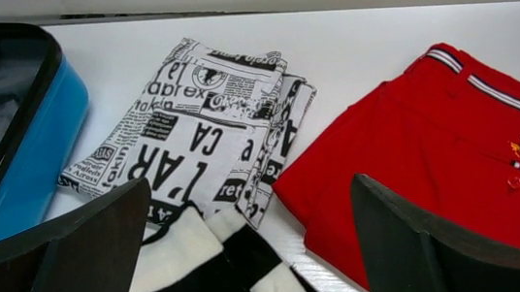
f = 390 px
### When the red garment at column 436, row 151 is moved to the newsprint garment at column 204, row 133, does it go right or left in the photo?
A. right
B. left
B

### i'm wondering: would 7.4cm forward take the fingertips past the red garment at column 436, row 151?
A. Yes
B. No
B

